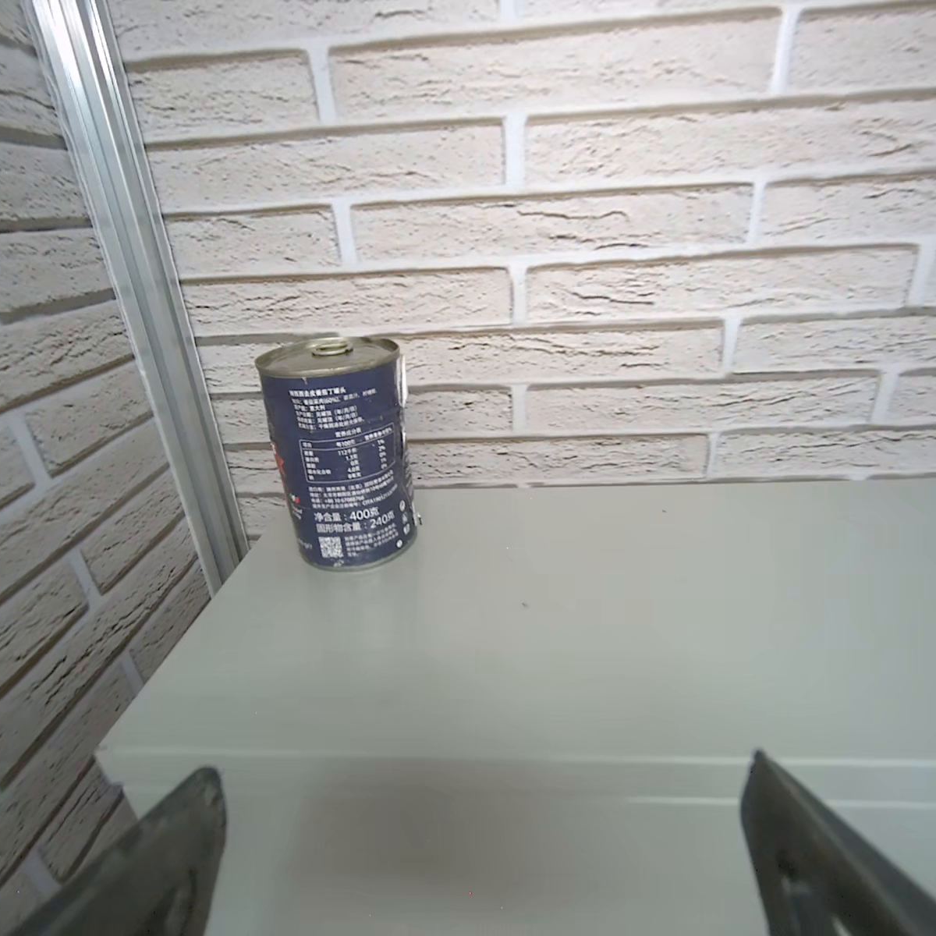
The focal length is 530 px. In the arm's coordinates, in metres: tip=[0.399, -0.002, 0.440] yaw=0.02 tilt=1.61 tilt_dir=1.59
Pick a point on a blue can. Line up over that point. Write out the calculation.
Blue can: pixel (331, 381)
Spot straight below the gripper: below the picture
Gap right in the picture ~ -0.071 m
Gap up in the picture ~ 0.187 m
Picture right, in the arm's axes = (cos(yaw), sin(yaw)) = (cos(0.02), sin(0.02)) = (1.000, 0.020)
Picture up, in the arm's axes = (-sin(yaw), cos(yaw)) = (-0.020, 1.000)
Move = gap right * picture right + gap up * picture up = -0.071 * (1.000, 0.020) + 0.187 * (-0.020, 1.000) = (-0.075, 0.186) m
Goal = tip + move = (0.399, -0.002) + (-0.075, 0.186) = (0.324, 0.184) m
Length of the move = sqrt((-0.075)**2 + 0.186**2) = 0.201 m
Lined up before moving (within 0.02 m)? 0.201 >= 0.02, so no
